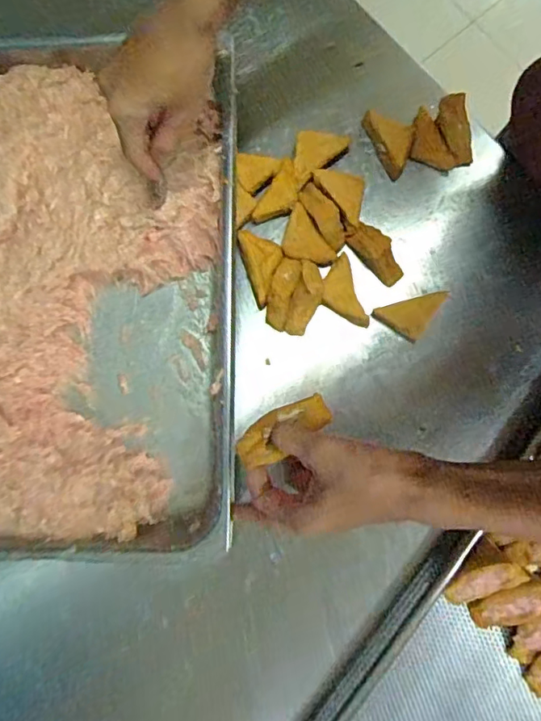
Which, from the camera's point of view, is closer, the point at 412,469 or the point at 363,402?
the point at 412,469

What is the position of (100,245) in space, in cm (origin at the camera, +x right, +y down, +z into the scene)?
(-18.1, -12.6, 55.9)

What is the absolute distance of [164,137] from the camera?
453mm

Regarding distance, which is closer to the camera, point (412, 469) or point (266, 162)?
point (412, 469)

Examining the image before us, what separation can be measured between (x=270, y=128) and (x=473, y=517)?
18.41 inches

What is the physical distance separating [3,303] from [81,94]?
24.5 centimetres

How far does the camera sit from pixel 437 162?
0.56 metres

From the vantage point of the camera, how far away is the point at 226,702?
1346 mm

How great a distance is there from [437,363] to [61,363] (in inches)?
16.04

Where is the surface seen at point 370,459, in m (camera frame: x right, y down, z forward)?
(0.073, 0.069, 0.395)

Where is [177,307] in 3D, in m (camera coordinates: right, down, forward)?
(-0.101, -0.062, 0.580)

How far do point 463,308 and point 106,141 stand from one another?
1.440 feet

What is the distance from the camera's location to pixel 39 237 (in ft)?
1.84

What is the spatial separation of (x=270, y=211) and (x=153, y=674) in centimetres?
120.5

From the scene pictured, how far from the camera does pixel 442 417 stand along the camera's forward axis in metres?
0.57

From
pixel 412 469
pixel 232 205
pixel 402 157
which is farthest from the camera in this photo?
pixel 402 157

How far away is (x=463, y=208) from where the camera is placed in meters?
0.58

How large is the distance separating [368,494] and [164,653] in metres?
1.19

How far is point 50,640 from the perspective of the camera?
1.27 m

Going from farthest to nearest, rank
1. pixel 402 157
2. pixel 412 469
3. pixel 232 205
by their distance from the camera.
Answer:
pixel 402 157, pixel 232 205, pixel 412 469

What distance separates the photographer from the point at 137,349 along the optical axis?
0.58 metres

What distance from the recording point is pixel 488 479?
1.216 ft

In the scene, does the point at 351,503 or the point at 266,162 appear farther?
the point at 266,162
